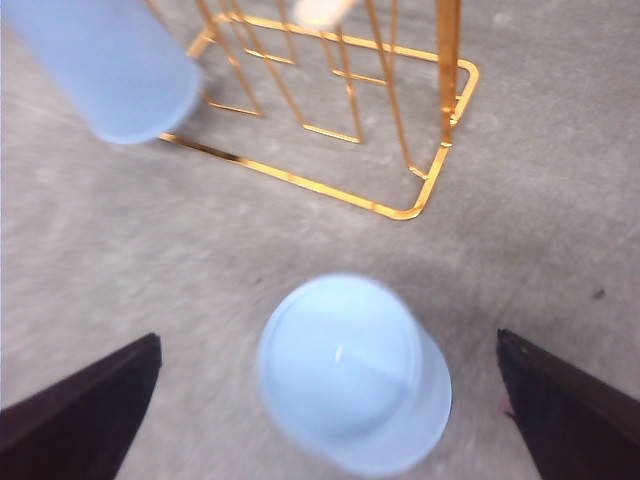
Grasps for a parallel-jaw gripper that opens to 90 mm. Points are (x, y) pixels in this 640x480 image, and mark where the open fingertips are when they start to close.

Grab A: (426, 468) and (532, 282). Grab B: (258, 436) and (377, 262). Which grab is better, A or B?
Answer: B

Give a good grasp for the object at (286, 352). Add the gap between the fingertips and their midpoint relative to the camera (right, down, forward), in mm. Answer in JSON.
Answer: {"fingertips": [[284, 452], [415, 290]], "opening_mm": 79, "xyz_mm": [9, 50, 176]}

